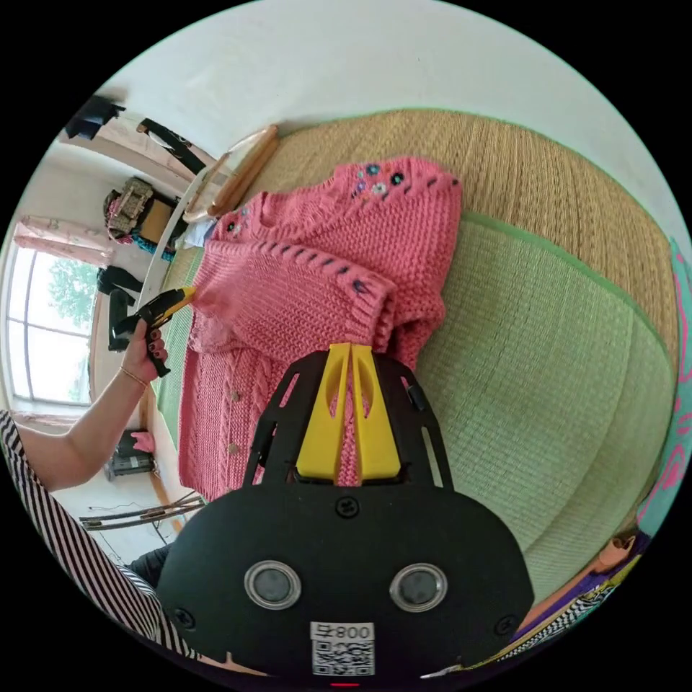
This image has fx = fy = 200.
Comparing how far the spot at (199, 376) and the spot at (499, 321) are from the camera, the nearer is the spot at (499, 321).
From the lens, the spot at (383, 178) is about 217 mm away.
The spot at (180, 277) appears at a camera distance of 535 mm.
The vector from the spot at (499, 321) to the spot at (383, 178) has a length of 237 mm.
